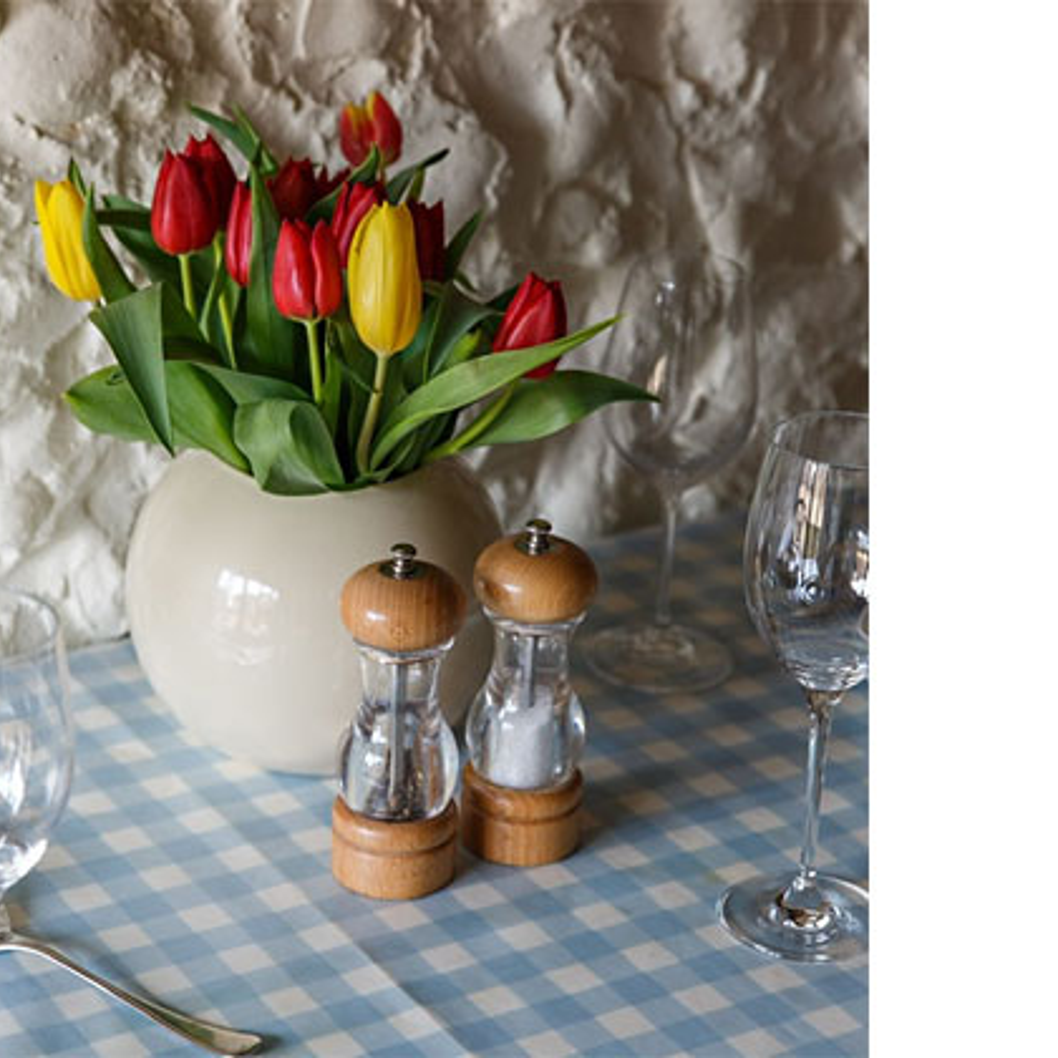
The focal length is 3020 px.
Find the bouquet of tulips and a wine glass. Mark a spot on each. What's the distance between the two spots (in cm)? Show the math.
Bouquet of tulips: pixel (306, 316), depth ≈ 125.6 cm
Wine glass: pixel (817, 653), depth ≈ 124.4 cm
Offset in the image plane ≈ 25.3 cm
Depth offset = 125.6 - 124.4 = 1.2 cm
Total distance = √(offset in the image plane² + depth offset²) = √(25.3² + 1.2²) = 25.3 cm
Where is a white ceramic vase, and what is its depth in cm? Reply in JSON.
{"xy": [285, 600], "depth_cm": 131.6}
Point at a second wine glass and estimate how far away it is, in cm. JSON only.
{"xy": [678, 437], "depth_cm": 148.2}
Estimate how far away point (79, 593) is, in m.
1.508
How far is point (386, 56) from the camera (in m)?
1.489
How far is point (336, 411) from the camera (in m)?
1.316
